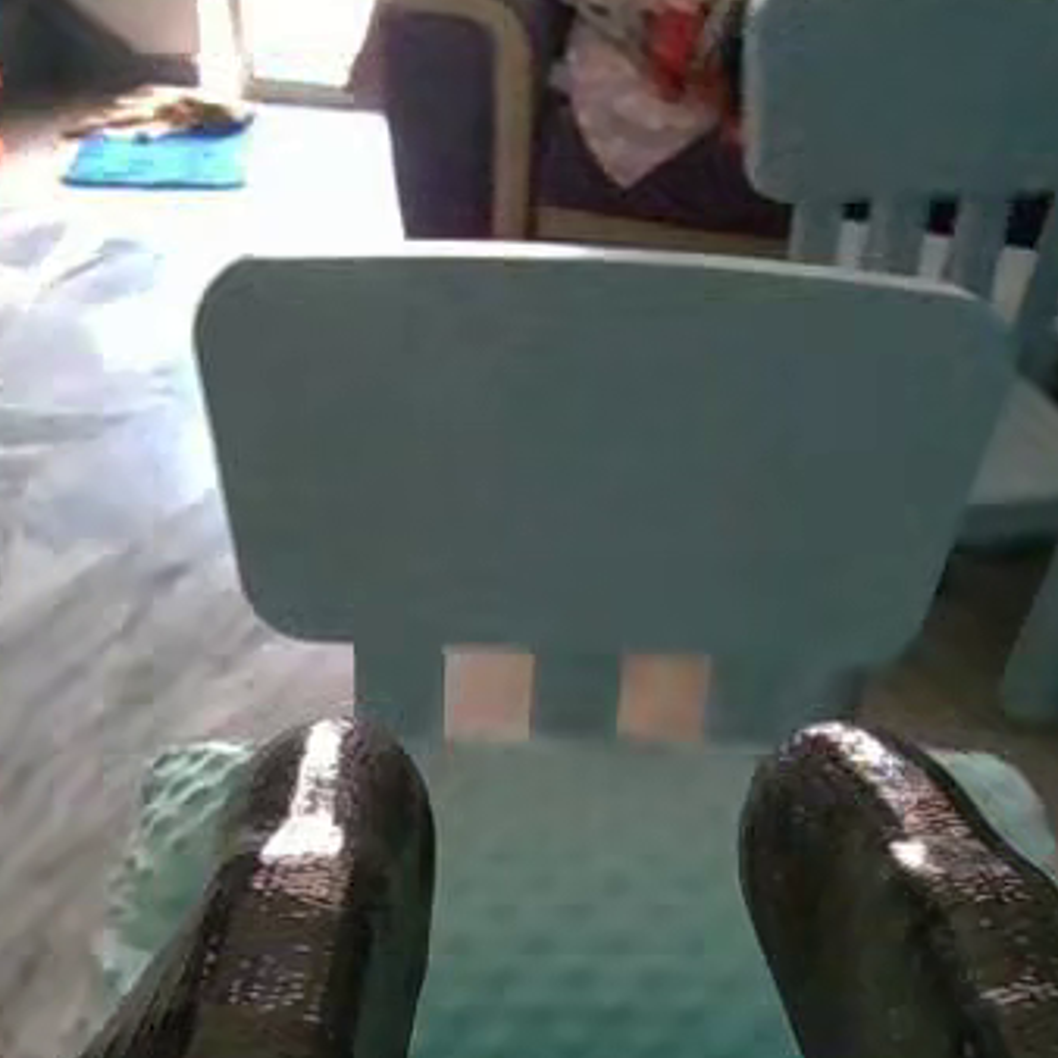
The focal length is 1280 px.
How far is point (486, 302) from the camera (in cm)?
58.8
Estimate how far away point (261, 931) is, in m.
0.069
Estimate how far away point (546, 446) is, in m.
0.619
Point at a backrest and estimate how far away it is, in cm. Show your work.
Location: (571, 455)
Endpoints: (223, 493), (965, 493)
Apparent size = 965 - 223 = 742 px
Actual size: about 36.9 cm
Depth = focal length * actual size / apparent size = 1280 * 36.9 / 742 = 63.7 cm
